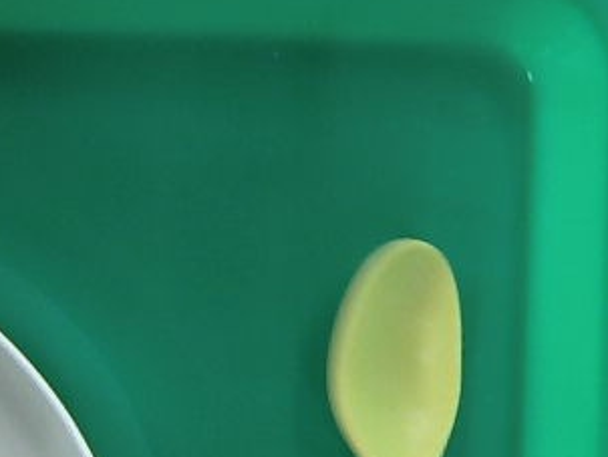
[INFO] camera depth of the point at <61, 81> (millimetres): 206
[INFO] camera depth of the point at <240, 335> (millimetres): 209
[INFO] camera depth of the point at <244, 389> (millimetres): 209
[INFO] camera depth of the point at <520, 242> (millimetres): 207
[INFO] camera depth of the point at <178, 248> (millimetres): 208
